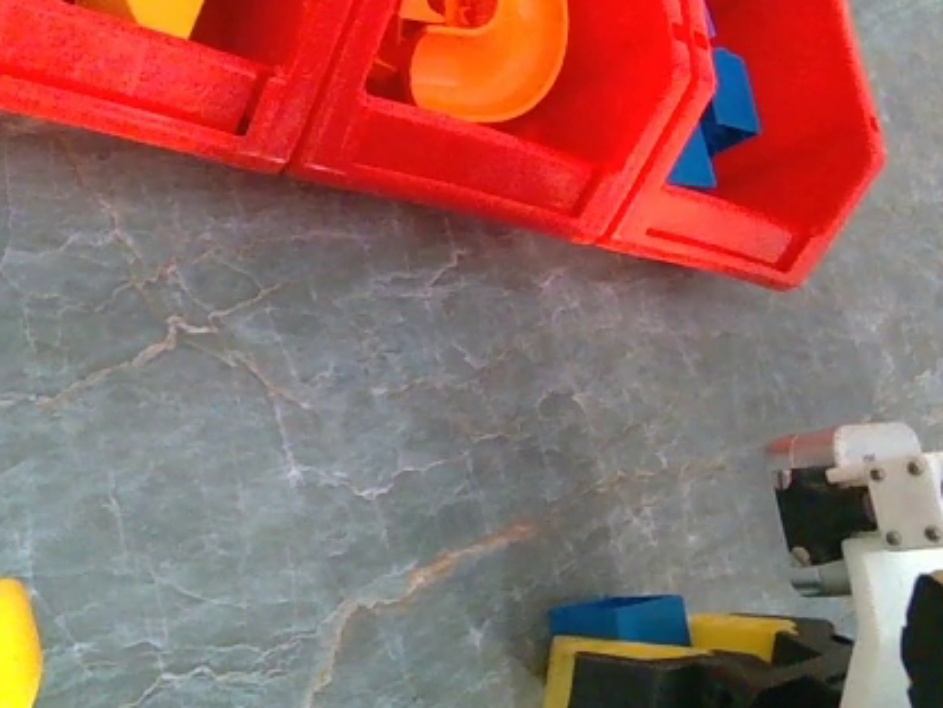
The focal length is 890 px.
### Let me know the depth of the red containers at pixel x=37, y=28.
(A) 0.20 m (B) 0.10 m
A

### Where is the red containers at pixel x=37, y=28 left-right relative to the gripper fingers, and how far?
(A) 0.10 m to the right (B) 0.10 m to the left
B

